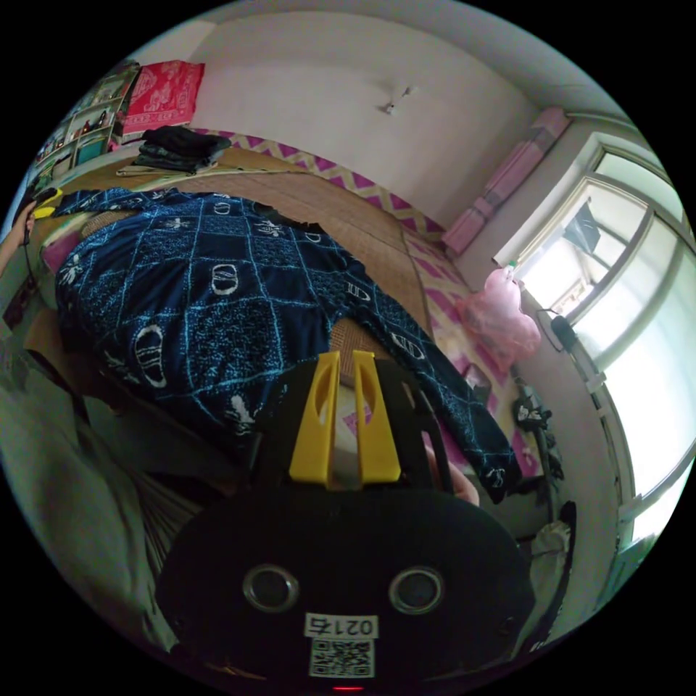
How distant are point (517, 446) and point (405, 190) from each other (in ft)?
8.629

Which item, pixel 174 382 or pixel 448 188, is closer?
pixel 174 382

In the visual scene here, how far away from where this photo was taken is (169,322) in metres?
0.239

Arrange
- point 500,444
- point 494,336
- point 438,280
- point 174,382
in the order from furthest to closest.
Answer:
point 438,280, point 494,336, point 500,444, point 174,382

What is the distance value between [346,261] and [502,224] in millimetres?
2018

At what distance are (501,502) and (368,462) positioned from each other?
24.19 inches

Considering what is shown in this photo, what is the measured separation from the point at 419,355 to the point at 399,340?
0.059m

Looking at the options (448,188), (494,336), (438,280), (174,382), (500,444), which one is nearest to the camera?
(174,382)

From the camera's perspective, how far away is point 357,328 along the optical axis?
0.438 metres

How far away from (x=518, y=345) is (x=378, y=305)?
0.757 metres

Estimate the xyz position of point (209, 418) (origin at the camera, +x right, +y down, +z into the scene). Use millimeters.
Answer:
(-192, 92, 246)

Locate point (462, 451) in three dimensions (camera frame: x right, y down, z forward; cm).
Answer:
(25.9, 21.4, 37.7)

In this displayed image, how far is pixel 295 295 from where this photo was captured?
388 mm

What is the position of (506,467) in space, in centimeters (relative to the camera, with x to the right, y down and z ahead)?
(41.8, 29.5, 37.9)

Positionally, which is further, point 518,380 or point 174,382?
point 518,380

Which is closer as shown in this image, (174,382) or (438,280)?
(174,382)

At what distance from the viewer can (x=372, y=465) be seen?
0.062 meters

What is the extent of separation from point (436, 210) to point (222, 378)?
2.801 meters

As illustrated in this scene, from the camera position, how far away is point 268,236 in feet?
1.610

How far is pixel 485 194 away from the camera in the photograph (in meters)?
1.436

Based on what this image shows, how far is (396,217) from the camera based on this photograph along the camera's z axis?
2.121 m

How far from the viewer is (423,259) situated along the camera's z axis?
1.252 metres

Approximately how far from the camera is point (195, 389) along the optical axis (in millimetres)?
225
